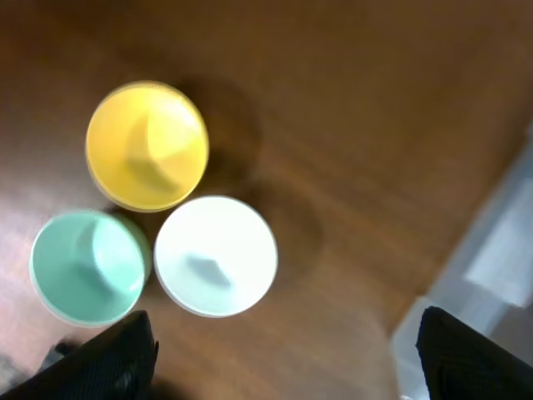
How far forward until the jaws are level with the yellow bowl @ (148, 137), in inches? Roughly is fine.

12 inches

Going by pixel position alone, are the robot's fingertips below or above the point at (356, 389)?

above

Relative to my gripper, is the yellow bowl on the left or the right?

left

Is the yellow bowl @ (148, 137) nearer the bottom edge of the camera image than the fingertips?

no

